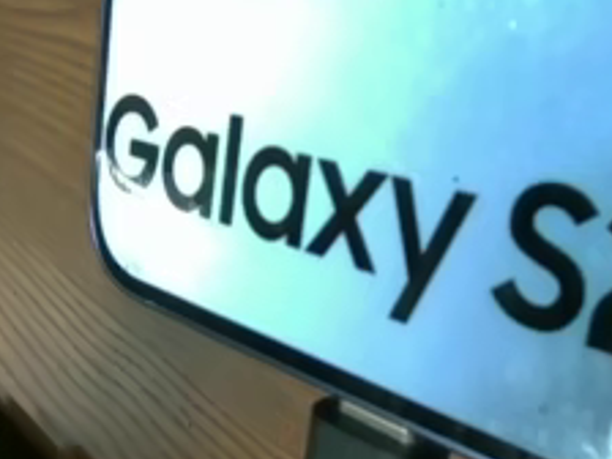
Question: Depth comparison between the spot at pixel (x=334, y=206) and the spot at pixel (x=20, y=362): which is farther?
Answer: I'd go with the spot at pixel (x=20, y=362).

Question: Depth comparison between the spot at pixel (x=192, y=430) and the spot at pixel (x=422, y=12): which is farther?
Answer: I'd go with the spot at pixel (x=192, y=430).

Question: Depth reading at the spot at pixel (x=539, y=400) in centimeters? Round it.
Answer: Roughly 5 cm.

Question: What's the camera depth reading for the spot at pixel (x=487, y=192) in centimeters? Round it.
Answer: 6 cm from the camera.

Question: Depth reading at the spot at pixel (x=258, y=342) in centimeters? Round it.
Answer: About 7 cm.

